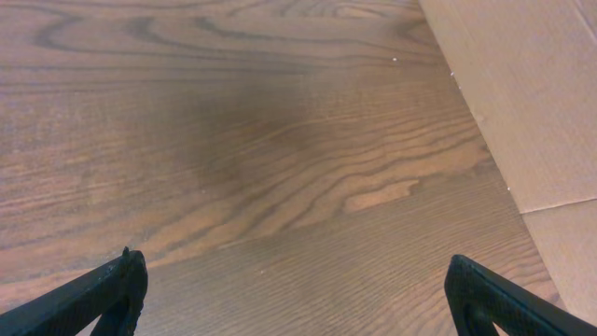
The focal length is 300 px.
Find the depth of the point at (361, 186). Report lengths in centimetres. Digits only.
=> 38
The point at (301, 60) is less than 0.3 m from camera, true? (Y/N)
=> N
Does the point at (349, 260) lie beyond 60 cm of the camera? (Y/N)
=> N
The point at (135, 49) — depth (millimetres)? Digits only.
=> 346
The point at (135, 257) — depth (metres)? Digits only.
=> 0.09
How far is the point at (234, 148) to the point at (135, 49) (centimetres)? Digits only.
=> 16
